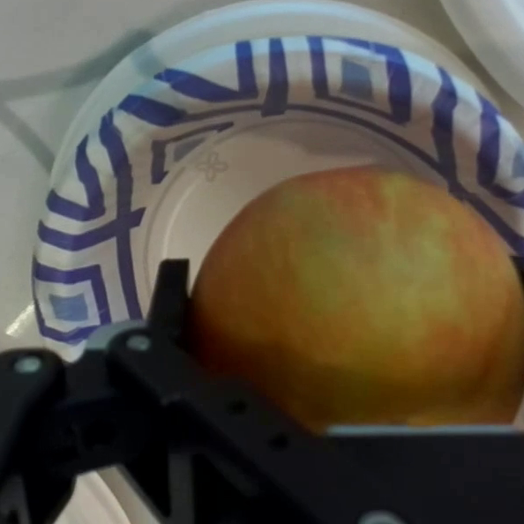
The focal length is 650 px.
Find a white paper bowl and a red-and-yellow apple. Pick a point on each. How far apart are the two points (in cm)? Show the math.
White paper bowl: at (101, 233), depth ≈ 19.5 cm
Red-and-yellow apple: at (365, 304), depth ≈ 12.0 cm
Difference in the image plane ≈ 6.5 cm
Depth difference = 19.5 - 12.0 = 7.5 cm
Straight-line distance = √(difference in the image plane² + depth difference²) = √(6.5² + 7.5²) = 9.9 cm
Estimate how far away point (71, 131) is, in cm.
20.2
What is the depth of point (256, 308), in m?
0.126
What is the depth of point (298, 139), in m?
0.203
